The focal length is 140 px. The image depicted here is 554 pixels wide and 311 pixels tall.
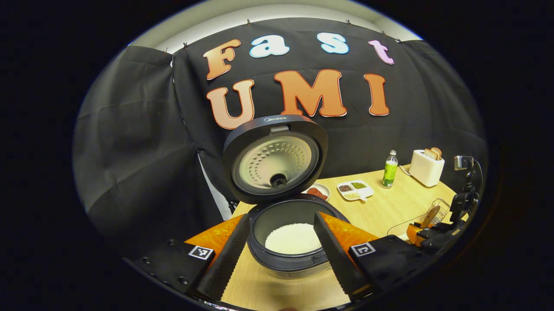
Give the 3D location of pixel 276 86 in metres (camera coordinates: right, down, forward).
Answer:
(-0.002, -0.438, 0.641)

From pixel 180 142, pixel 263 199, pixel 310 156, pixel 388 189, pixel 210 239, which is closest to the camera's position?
pixel 210 239

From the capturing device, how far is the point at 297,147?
29.0 centimetres

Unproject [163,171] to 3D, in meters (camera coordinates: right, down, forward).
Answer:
(-0.619, 0.078, 0.570)

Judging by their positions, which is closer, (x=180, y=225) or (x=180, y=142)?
(x=180, y=225)

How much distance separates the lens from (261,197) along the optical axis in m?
0.36

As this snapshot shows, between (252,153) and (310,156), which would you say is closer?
(252,153)

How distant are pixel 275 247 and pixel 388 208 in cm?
46.9

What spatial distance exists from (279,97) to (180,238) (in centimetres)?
110.6

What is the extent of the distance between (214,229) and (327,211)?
0.979 ft

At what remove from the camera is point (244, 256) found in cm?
32.8

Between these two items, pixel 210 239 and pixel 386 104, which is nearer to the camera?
pixel 210 239

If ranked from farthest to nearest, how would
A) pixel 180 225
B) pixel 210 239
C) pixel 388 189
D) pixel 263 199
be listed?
pixel 180 225, pixel 388 189, pixel 263 199, pixel 210 239

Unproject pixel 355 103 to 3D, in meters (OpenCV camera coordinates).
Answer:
(0.413, -0.329, 0.591)

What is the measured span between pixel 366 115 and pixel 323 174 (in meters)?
0.46

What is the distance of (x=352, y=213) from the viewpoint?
446 millimetres

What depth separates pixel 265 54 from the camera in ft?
1.89

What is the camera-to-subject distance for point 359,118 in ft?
2.00

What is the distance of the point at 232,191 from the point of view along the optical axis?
0.31m

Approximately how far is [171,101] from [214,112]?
367mm

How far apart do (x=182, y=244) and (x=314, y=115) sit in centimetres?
73.3

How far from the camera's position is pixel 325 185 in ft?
2.30

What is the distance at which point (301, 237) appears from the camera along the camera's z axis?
0.34 metres
